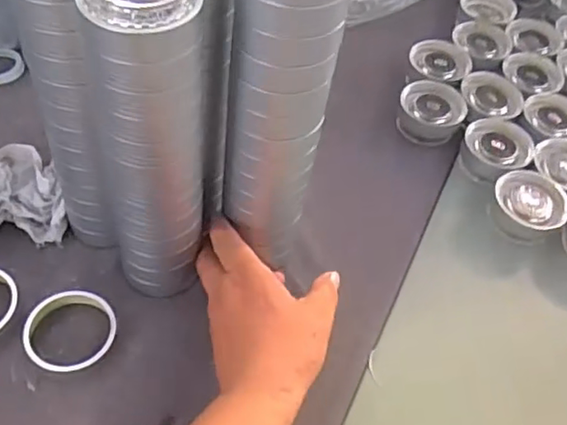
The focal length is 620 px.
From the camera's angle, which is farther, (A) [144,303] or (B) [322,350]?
(A) [144,303]

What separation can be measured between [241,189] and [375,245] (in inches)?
6.00

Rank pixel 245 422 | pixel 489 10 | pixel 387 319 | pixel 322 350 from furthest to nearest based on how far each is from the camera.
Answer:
pixel 489 10, pixel 387 319, pixel 322 350, pixel 245 422

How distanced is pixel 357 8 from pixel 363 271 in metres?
0.337

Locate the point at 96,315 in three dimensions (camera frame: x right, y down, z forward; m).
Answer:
(-0.148, 0.081, 0.479)

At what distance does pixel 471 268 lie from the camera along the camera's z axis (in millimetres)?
543

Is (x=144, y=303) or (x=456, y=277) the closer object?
(x=144, y=303)

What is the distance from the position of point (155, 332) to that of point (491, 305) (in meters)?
0.278

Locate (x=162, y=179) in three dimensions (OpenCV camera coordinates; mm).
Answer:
(-79, -22, 402)

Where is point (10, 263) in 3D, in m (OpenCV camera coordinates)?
(-0.219, 0.041, 0.483)

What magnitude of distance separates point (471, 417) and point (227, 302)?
0.673 feet

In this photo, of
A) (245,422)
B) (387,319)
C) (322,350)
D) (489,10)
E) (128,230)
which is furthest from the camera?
(489,10)

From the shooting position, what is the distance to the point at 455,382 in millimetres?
482

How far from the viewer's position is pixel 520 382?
0.490 m

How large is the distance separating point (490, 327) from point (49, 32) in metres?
0.400

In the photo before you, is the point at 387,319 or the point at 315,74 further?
the point at 387,319

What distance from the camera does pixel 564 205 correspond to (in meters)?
0.557

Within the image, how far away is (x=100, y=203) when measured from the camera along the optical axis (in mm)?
461

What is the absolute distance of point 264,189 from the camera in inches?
17.55

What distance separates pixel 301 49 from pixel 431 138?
0.293 meters

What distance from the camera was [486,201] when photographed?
586 mm

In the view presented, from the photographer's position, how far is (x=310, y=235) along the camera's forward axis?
1.760 ft

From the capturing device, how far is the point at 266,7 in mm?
333
